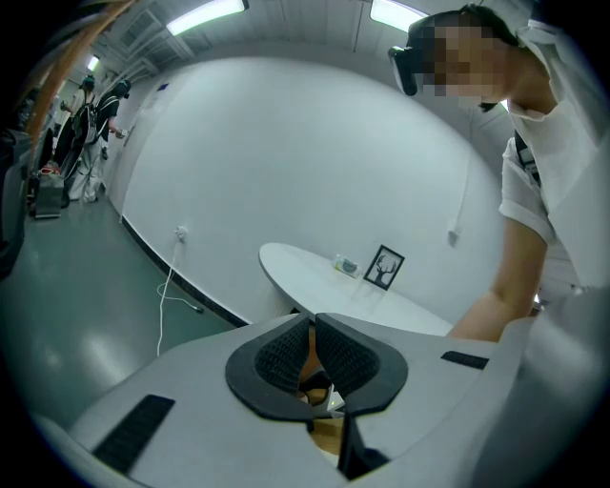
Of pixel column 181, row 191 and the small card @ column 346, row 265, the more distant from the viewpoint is pixel column 181, row 191.
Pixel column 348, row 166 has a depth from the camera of 79.3 cm.
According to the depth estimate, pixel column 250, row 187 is 84.0 cm from the camera.
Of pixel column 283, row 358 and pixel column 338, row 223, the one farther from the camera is pixel column 338, row 223.
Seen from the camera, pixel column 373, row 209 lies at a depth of 80.3 cm.
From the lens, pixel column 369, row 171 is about 78.7 cm away.
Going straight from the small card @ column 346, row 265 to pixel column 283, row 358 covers 57.7 cm.
